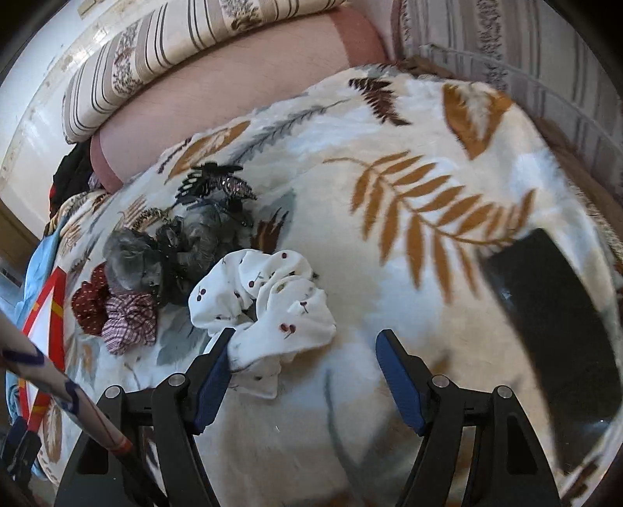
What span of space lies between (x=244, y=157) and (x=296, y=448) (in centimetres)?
29.4

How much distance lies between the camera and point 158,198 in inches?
11.21

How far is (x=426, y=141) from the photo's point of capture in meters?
0.194

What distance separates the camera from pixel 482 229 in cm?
13.4

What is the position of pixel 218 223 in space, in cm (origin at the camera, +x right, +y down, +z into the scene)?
(-7.1, -3.6, 17.8)

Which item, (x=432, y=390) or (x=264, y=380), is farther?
(x=264, y=380)

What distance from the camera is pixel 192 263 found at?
0.487 ft

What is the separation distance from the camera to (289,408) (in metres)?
0.113

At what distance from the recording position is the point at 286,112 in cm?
31.3

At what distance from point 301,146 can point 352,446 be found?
263 mm

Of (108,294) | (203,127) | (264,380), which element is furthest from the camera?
(203,127)

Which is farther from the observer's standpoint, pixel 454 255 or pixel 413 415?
pixel 454 255

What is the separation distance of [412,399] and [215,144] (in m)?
0.400

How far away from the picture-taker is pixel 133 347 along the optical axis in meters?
0.167

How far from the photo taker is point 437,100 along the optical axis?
223mm

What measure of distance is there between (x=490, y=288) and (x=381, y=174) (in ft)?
0.400

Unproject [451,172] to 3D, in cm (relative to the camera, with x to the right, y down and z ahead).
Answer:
(12.3, -8.3, 16.7)

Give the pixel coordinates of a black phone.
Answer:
(553, 324)
